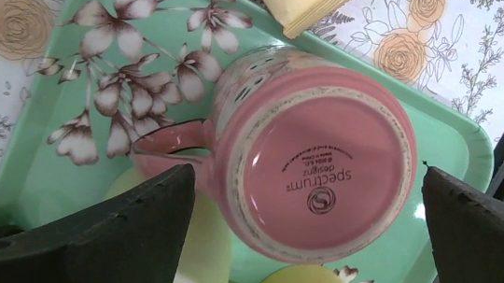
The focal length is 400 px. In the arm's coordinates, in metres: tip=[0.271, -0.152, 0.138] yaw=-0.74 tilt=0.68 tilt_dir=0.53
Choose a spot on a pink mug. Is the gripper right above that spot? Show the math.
Pink mug: pixel (320, 167)
Going straight down, the gripper lands at: (301, 168)
Offset right in the image ≈ 0.008 m
Offset up in the image ≈ -0.001 m
Image right, in the arm's axes = (cos(yaw), sin(yaw)) = (cos(-0.74), sin(-0.74)) = (0.738, -0.674)
Image up, in the arm's axes = (-sin(yaw), cos(yaw)) = (0.674, 0.738)
Move = offset right × image right + offset up × image up = 0.008 × (0.738, -0.674) + (-0.001) × (0.674, 0.738) = (0.005, -0.006) m
Goal = tip + move = (0.271, -0.152) + (0.005, -0.006) = (0.276, -0.158) m
Distance to move = √(0.005² + (-0.006)²) = 0.008 m
Lined up (within 0.02 m)? 0.008 < 0.02, so yes
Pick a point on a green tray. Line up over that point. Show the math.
Green tray: pixel (451, 144)
Going straight down, the gripper lands at: (301, 168)
Offset right in the image ≈ 0.143 m
Offset up in the image ≈ -0.032 m (measured in the arm's xy plane; from this camera angle, the point appears above the landing spot)
Image right, in the arm's axes = (cos(yaw), sin(yaw)) = (cos(-0.74), sin(-0.74)) = (0.738, -0.674)
Image up, in the arm's axes = (-sin(yaw), cos(yaw)) = (0.674, 0.738)
Move = offset right × image right + offset up × image up = 0.143 × (0.738, -0.674) + (-0.032) × (0.674, 0.738) = (0.084, -0.120) m
Goal = tip + move = (0.271, -0.152) + (0.084, -0.120) = (0.355, -0.272) m
Distance to move = √(0.084² + (-0.120)²) = 0.146 m
Lined up before moving (within 0.02 m)? 0.146 ≥ 0.02, so no
